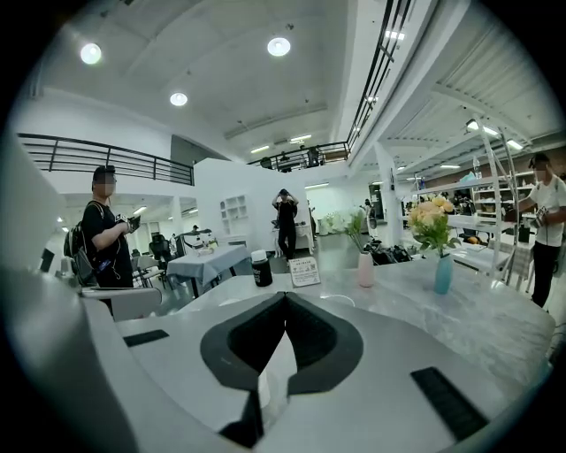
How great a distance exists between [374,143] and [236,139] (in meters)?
6.408

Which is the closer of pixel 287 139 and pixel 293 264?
pixel 293 264

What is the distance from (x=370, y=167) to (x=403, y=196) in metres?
3.065

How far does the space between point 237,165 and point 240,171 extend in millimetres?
271

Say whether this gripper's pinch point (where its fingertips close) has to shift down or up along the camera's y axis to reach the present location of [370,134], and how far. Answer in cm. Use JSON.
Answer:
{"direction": "up", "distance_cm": 215.1}

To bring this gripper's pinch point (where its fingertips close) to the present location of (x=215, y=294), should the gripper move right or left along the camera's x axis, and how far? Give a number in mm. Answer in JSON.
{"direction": "left", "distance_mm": 316}

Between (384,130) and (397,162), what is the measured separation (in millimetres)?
2911

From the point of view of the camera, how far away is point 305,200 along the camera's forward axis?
140.84 inches

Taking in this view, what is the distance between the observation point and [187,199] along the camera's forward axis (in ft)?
13.071

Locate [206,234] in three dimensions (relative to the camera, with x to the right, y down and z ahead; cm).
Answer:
(-241.4, 18.5, 368.4)

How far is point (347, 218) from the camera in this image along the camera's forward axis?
15.75 inches

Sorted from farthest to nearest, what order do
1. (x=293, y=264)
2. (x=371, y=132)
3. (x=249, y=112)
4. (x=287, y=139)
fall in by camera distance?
(x=287, y=139)
(x=249, y=112)
(x=371, y=132)
(x=293, y=264)

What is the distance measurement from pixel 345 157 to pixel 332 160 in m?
0.505

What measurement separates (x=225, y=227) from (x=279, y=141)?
227.72 inches

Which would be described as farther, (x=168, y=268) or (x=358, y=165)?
(x=358, y=165)

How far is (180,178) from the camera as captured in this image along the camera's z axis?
3730 millimetres

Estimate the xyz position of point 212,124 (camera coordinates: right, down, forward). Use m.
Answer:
(-3.216, -4.563, 4.510)

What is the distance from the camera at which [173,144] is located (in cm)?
348.8

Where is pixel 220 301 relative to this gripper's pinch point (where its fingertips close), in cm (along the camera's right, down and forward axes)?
(-25.9, 24.0, 36.3)

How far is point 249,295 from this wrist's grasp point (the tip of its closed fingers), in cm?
47.2

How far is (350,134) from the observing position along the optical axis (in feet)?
12.853

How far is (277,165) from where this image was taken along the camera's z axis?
5092 mm

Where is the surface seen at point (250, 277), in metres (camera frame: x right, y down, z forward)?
(-0.193, 0.263, 0.686)

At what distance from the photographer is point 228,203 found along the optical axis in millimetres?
3803

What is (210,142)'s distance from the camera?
4833 mm

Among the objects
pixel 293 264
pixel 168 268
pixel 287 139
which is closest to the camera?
pixel 293 264

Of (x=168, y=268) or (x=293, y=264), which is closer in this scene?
(x=293, y=264)
